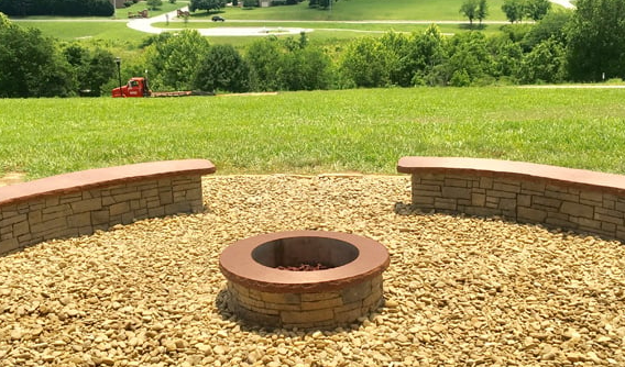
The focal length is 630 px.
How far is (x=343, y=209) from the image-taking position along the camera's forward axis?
732 cm

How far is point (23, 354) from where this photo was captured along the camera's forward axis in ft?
13.8

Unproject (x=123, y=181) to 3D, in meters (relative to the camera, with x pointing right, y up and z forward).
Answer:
(-2.04, 0.02, 6.74)

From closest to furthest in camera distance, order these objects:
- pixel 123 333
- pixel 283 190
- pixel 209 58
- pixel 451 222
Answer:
pixel 123 333, pixel 451 222, pixel 283 190, pixel 209 58

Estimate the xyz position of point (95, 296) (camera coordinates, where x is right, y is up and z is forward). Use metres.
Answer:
(-1.77, -0.92, 5.09)

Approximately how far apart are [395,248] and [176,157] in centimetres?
470

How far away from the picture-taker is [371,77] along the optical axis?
50902 mm

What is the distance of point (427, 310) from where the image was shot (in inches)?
189

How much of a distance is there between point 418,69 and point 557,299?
169 ft

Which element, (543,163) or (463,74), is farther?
(463,74)

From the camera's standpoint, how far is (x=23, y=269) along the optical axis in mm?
5595

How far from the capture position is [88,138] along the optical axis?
452 inches

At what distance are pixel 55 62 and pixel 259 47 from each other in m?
19.1

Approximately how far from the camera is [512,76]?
193 feet

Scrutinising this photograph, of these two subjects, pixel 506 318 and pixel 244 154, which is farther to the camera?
pixel 244 154

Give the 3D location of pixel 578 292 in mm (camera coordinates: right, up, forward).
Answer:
(2134, -879, 5060)

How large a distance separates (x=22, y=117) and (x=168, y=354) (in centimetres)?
1351

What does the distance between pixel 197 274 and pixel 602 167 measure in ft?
18.8

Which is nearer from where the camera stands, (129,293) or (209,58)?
(129,293)

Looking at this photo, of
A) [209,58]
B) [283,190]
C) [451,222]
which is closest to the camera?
[451,222]

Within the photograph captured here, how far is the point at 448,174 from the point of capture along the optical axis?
277 inches

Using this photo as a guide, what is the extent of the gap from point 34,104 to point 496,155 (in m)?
15.8

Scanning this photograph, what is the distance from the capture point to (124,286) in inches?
208
